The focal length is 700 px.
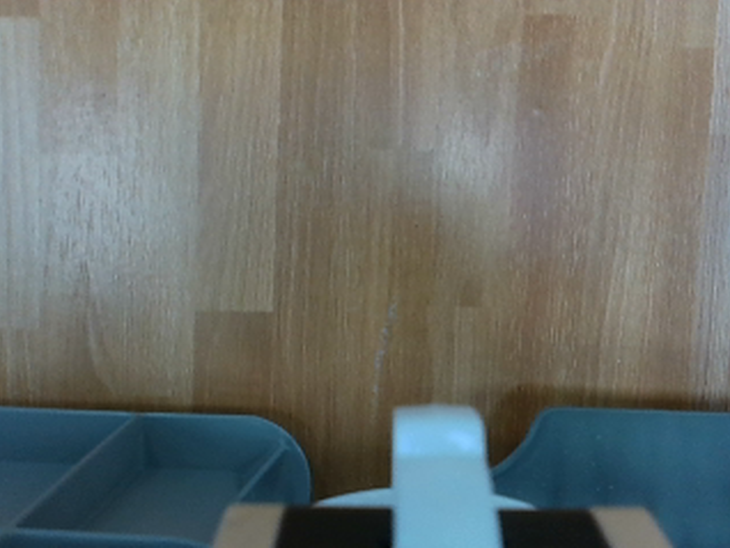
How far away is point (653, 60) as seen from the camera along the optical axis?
0.780ft

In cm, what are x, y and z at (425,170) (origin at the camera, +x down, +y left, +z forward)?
(-3.6, -2.1, 24.1)

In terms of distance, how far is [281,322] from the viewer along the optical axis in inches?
9.71

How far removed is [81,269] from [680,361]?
211 millimetres

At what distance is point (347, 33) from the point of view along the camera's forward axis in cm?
23.8

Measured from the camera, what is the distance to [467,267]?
244 millimetres

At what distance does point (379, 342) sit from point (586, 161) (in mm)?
95

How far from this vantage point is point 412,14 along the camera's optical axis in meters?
0.237

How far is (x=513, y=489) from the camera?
0.744 feet

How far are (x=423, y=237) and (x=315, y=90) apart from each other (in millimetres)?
62

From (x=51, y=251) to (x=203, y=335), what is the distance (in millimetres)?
59

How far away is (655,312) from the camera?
0.245 metres

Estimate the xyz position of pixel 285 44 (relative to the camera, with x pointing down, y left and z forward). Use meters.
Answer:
(-0.077, 0.027, 0.238)

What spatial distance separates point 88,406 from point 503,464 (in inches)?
5.68

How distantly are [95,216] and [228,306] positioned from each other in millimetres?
54

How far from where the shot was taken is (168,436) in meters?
0.237

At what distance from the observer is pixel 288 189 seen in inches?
9.55

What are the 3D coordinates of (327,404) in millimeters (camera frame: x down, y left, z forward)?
(46, 13, 249)
